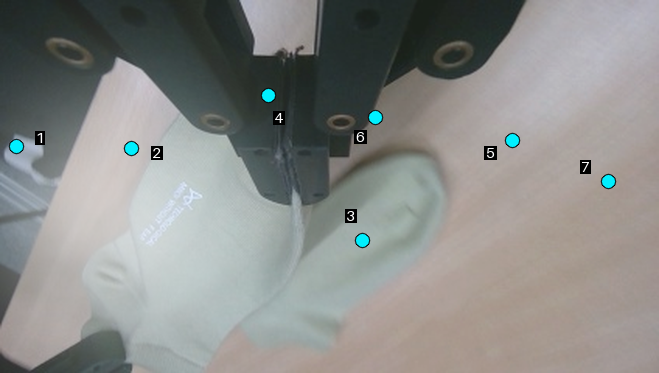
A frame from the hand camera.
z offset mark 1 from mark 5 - 0.080 m
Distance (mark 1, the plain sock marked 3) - 0.265 m
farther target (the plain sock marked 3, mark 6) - The plain sock marked 3
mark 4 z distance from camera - 0.078 m
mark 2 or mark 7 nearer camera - Mark 7
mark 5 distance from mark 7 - 0.056 m
